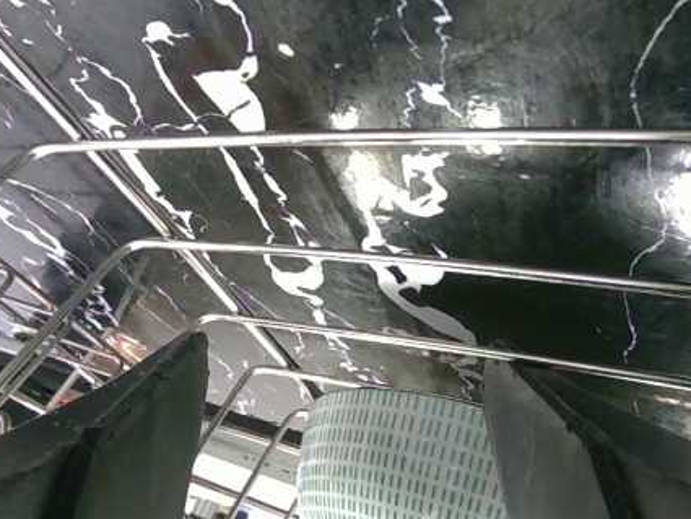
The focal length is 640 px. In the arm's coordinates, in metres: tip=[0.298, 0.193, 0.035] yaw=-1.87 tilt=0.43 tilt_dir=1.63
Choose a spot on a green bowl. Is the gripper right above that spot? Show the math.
Green bowl: pixel (399, 511)
Going straight down, the gripper lands at: (384, 255)
Gap right in the picture ≈ 0.026 m
Gap up in the picture ≈ -0.019 m
Picture right, in the arm's axes = (cos(yaw), sin(yaw)) = (cos(-1.87), sin(-1.87)) = (-0.295, -0.956)
Picture up, in the arm's axes = (-sin(yaw), cos(yaw)) = (0.956, -0.295)
Move = gap right × picture right + gap up × picture up = 0.026 × (-0.295, -0.956) + (-0.019) × (0.956, -0.295) = (-0.026, -0.019) m
Target = tip + move = (0.298, 0.193) + (-0.026, -0.019) = (0.272, 0.174) m
Distance to move = √((-0.026)² + (-0.019)²) = 0.032 m
Lined up (within 0.02 m)? 0.032 ≥ 0.02, so no
